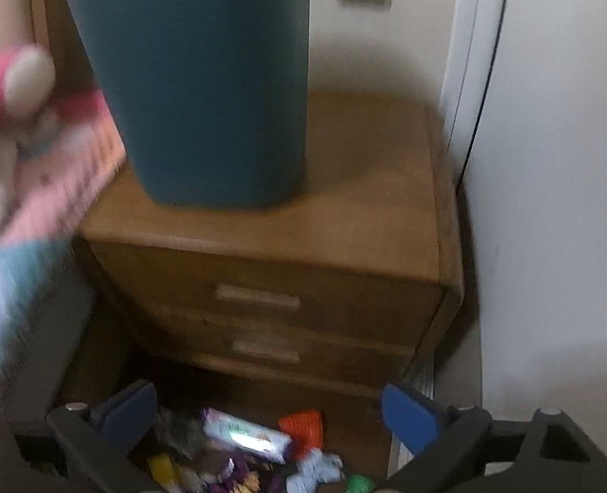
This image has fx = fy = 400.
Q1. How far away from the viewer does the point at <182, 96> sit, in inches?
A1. about 13.6 in

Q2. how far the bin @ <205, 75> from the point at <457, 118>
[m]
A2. about 0.470 m

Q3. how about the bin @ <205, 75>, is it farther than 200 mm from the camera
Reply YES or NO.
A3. YES

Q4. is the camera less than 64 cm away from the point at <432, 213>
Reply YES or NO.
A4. YES

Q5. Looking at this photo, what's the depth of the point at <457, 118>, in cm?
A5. about 63.1 cm

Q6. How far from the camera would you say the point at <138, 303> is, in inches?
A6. about 22.9 in

